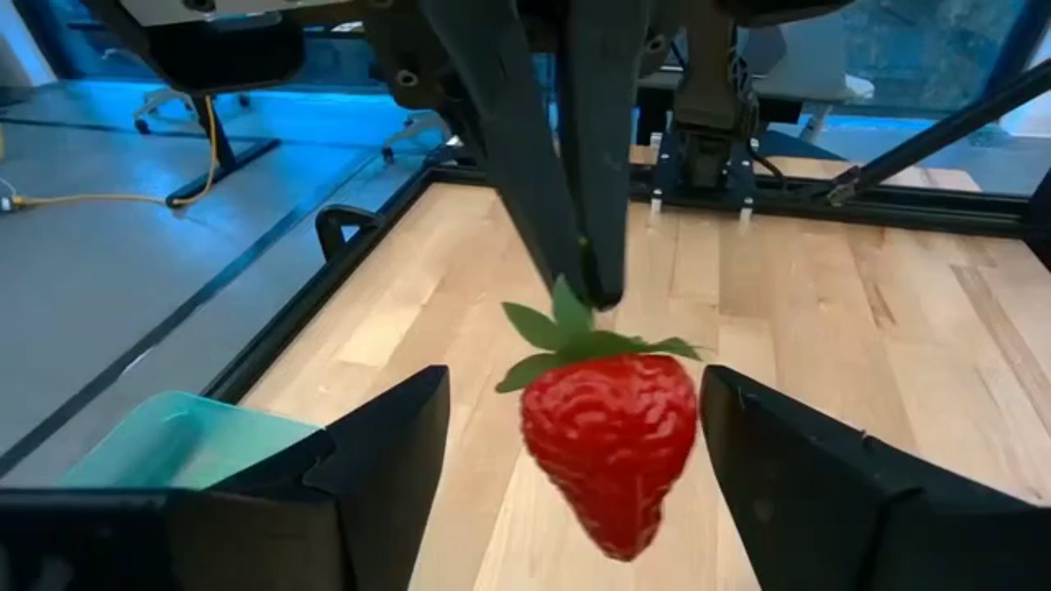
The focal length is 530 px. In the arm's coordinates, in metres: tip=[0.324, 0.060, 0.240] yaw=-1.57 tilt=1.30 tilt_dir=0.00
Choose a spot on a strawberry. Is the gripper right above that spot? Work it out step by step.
Strawberry: at (611, 430)
Where the gripper would land: (579, 395)
Offset right in the picture: about 0.004 m
Offset up in the picture: about -0.017 m
Picture right, in the arm's axes = (cos(yaw), sin(yaw)) = (cos(-1.57), sin(-1.57)) = (0.001, -1.000)
Picture up, in the arm's axes = (-sin(yaw), cos(yaw)) = (1.000, 0.001)
Move = offset right * picture right + offset up * picture up = 0.004 * (0.001, -1.000) + (-0.017) * (1.000, 0.001) = (-0.017, -0.004) m
Target = tip + move = (0.324, 0.060) + (-0.017, -0.004) = (0.307, 0.056) m
Distance to move = sqrt((-0.017)^2 + (-0.004)^2) = 0.017 m
Lined up (within 0.02 m)? 0.017 < 0.02, so yes
